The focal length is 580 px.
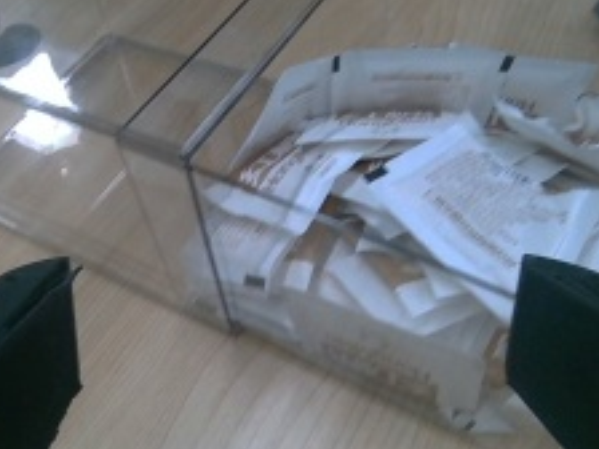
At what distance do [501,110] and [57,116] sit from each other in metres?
0.155

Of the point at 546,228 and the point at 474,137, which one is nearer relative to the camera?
the point at 546,228

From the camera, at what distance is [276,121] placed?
242 mm

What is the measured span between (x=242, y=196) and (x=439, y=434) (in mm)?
117

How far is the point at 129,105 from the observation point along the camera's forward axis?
0.337 meters

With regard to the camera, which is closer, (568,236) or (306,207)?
(568,236)

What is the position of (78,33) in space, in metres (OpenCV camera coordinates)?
(-0.139, -0.120, 0.357)

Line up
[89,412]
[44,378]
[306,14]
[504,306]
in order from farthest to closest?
1. [89,412]
2. [306,14]
3. [504,306]
4. [44,378]

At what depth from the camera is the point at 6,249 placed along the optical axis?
0.277 meters

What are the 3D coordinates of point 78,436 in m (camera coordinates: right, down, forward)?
(-0.088, 0.085, 0.218)

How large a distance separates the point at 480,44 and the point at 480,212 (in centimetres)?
9.6

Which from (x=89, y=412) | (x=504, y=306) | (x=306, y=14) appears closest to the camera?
(x=504, y=306)

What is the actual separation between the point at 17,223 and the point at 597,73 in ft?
0.874

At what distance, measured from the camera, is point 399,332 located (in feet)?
0.613

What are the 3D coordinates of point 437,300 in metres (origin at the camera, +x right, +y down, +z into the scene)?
(0.043, 0.025, 0.190)

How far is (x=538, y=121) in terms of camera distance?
222mm

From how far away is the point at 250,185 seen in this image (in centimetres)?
21.6

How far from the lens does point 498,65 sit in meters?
0.244

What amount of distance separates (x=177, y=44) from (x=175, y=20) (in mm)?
27

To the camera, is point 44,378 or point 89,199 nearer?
point 44,378

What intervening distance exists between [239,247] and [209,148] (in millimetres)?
54

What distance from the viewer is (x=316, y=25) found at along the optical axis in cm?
23.1

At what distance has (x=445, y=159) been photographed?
8.16 inches
